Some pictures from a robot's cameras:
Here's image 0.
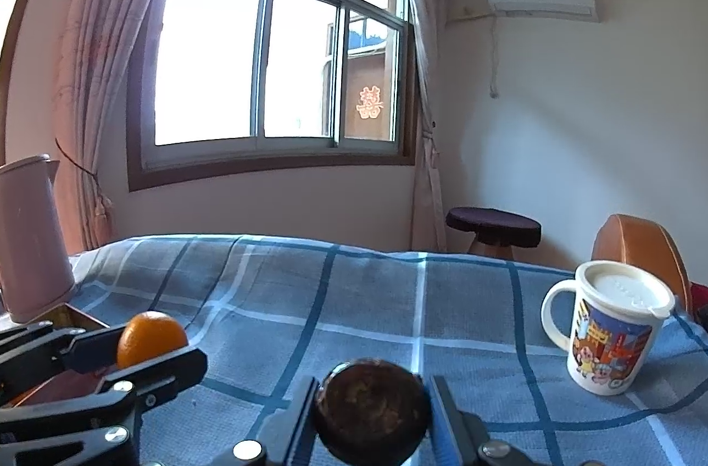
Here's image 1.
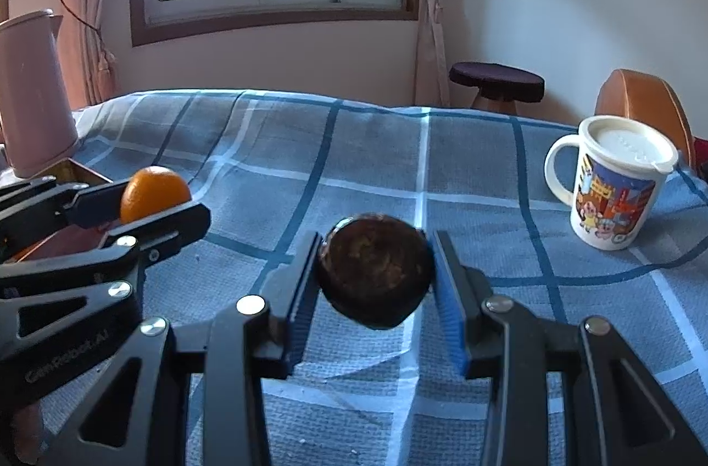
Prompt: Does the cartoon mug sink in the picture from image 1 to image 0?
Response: Yes

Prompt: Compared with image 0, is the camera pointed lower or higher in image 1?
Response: Lower

